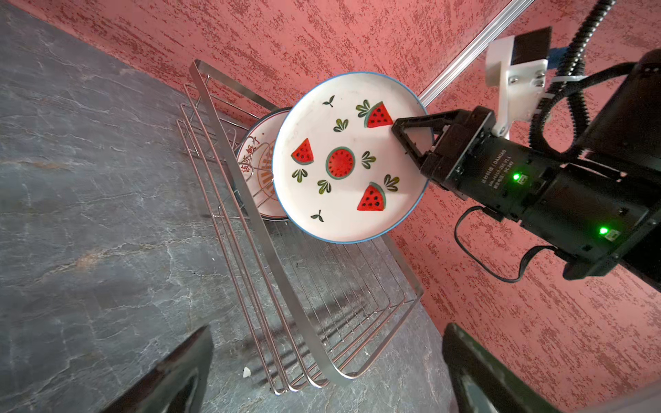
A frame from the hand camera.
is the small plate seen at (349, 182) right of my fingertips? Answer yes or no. Yes.
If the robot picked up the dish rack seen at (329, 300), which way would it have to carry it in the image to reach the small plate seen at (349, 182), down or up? up
